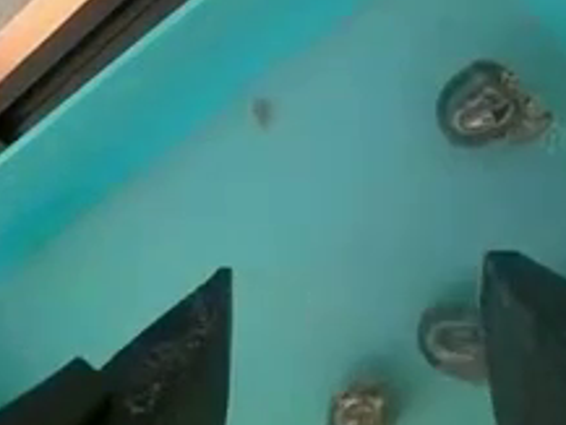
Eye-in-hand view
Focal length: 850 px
### What's the range from the camera to the spot at pixel (410, 361)?
Options: 42.1 centimeters | 11.5 centimeters | 22.0 centimeters
22.0 centimeters

### What's the spatial distance between the spot at pixel (410, 249) and the spot at pixel (207, 249)?
Options: 5.5 centimeters | 9.8 centimeters
5.5 centimeters

### Give me the depth of the spot at pixel (410, 249).
Options: 21.6 centimeters | 13.8 centimeters
21.6 centimeters

### distance camera the spot at pixel (418, 189)
Options: 14.9 centimeters | 21.3 centimeters | 30.5 centimeters | 10.4 centimeters
21.3 centimeters

### Tell me the distance from the camera to the spot at pixel (259, 43).
Options: 20.7 centimeters | 39.0 centimeters | 73.6 centimeters
20.7 centimeters

